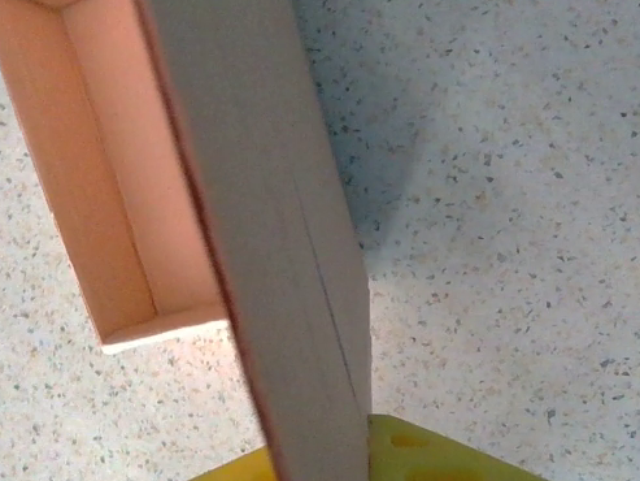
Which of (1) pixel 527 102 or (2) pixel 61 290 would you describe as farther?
(2) pixel 61 290

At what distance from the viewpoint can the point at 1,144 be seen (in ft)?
0.800

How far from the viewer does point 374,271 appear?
21.6 centimetres

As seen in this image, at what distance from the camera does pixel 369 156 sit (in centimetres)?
20.9

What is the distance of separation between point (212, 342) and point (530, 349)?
142 mm

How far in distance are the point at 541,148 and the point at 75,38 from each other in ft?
0.647

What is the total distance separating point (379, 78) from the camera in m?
0.203

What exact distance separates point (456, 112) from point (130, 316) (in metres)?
0.158

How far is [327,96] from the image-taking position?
0.209m

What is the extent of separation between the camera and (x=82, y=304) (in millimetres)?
249

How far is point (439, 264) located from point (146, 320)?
12.8 cm

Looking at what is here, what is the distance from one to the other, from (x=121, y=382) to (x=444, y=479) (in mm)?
218

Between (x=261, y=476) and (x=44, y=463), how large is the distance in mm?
254

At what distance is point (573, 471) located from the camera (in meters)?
0.212

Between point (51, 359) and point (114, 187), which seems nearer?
point (114, 187)

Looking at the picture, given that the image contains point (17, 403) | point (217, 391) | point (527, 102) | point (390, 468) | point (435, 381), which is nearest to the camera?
point (390, 468)

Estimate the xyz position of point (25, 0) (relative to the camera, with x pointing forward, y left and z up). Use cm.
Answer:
(20.5, 11.4, 9.3)

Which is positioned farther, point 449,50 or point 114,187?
point 114,187

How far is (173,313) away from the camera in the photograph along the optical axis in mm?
230

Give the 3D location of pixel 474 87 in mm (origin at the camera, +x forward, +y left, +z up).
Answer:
(196, -61, 60)

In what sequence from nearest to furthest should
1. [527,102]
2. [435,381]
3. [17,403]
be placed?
[527,102]
[435,381]
[17,403]

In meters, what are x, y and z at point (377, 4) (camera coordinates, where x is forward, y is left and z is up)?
(0.199, -0.023, 0.092)

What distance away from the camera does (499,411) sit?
215 millimetres
